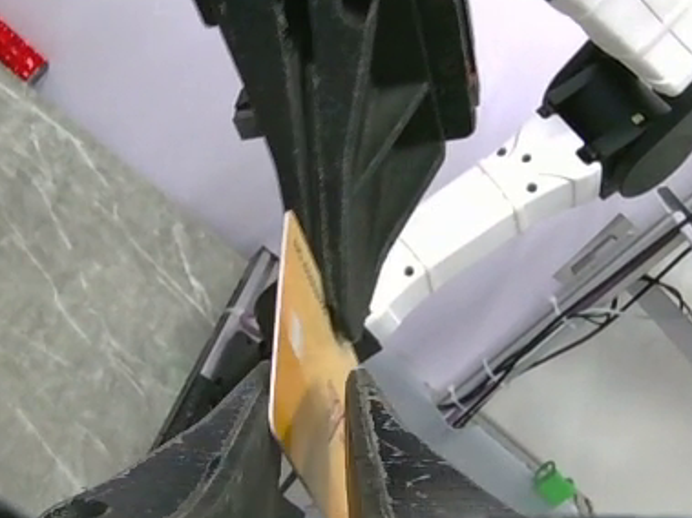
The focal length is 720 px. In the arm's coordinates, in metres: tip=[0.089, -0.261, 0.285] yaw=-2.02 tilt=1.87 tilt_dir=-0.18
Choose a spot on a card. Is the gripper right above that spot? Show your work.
Card: at (304, 334)
Where the gripper would land: below the picture
Offset right in the picture ≈ -0.008 m
Offset up in the picture ≈ 0.002 m
Picture right, in the arm's axes = (cos(yaw), sin(yaw)) = (cos(-2.02), sin(-2.02)) = (-0.434, -0.901)
Picture up, in the arm's axes = (-sin(yaw), cos(yaw)) = (0.901, -0.434)
Move = offset right × picture right + offset up × picture up = -0.008 × (-0.434, -0.901) + 0.002 × (0.901, -0.434) = (0.005, 0.006) m
New position = tip + move = (0.089, -0.261) + (0.005, 0.006) = (0.094, -0.255) m
Distance to move = √(0.005² + 0.006²) = 0.008 m
Lined up (within 0.02 m)? 0.008 < 0.02, so yes
